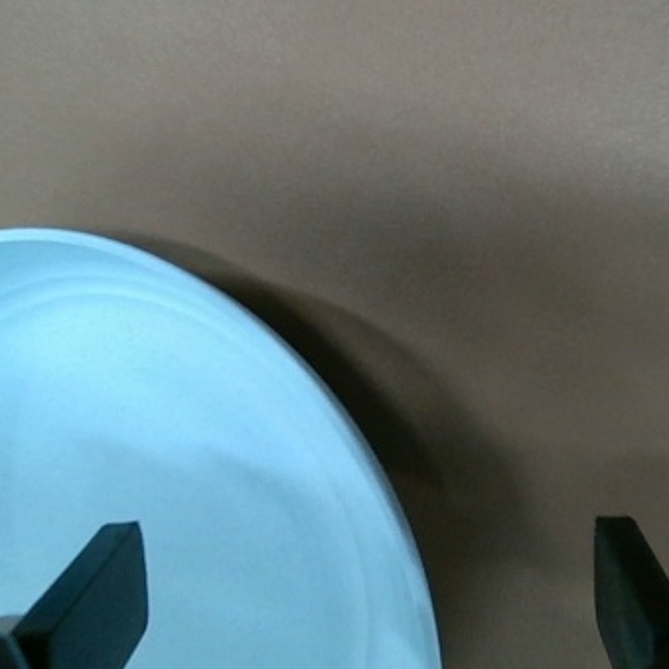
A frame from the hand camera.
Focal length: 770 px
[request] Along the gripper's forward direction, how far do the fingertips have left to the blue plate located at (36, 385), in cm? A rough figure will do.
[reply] Roughly 6 cm ahead of the tips.
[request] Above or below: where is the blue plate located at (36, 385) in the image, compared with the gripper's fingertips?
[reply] In the image, the blue plate located at (36, 385) is above the gripper's fingertips.
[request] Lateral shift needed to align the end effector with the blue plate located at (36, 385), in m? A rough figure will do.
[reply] 0.10 m left to line up with the blue plate located at (36, 385).
